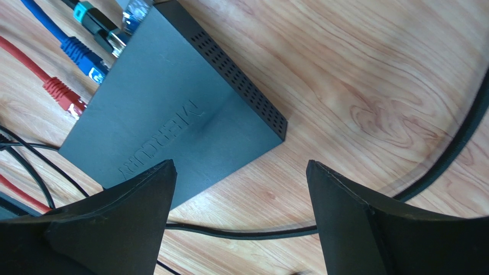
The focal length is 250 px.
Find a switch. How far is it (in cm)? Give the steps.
Position in the image: (172, 115)
Opposite edges: (111, 69), (216, 182)
Span in pixels = sqrt((216 - 111)^2 + (182 - 69)^2) = 154 px
Real span ≈ 9.9 cm
Distance = focal length * real span / span in pixels = 250 * 9.9 / 154 = 16.1 cm
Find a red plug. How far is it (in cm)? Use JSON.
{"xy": [63, 94], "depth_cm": 17.6}
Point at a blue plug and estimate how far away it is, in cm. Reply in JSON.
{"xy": [83, 57], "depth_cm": 15.4}
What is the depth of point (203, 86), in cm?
13.7
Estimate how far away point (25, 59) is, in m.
0.173
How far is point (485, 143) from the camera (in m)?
0.142
